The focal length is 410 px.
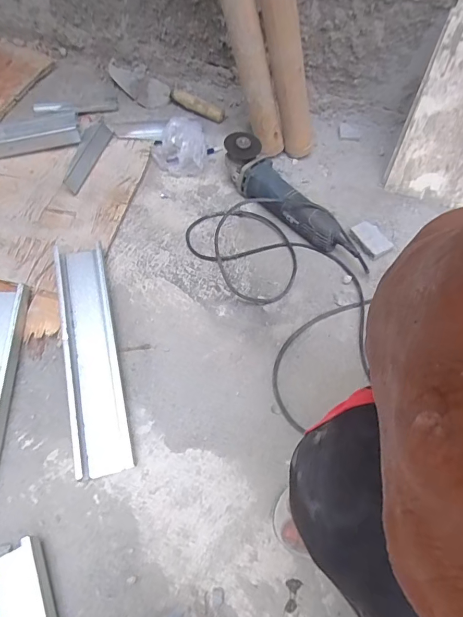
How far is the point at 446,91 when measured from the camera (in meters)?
0.734

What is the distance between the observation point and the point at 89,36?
1.005 m

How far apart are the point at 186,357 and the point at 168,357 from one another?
29 mm

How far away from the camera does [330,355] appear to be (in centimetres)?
66.1

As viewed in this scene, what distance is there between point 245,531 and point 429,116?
0.772 metres

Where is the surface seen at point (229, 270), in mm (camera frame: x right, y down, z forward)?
(-3, -69, 740)

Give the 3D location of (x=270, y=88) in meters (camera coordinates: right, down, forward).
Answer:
(0.075, -0.419, 0.781)

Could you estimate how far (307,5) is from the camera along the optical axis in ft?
2.613

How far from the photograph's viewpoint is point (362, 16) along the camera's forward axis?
30.37 inches

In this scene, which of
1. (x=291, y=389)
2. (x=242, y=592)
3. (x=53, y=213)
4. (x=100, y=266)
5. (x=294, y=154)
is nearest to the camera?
(x=242, y=592)

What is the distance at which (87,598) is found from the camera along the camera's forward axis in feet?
1.640

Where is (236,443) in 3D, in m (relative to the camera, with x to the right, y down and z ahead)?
(0.008, 0.197, 0.595)

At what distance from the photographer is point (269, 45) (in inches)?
28.74

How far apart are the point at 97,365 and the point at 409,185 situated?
0.686 meters

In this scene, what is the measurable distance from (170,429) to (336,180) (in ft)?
1.994

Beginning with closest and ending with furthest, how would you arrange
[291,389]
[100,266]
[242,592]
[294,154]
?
[242,592] < [291,389] < [100,266] < [294,154]

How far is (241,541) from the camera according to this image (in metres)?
0.537

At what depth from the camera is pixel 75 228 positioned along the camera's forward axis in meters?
0.760

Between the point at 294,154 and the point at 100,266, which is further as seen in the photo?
the point at 294,154

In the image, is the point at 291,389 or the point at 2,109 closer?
the point at 291,389

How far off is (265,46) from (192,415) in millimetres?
649

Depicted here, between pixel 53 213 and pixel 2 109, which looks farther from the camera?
pixel 2 109

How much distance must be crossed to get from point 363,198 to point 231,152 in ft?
0.947
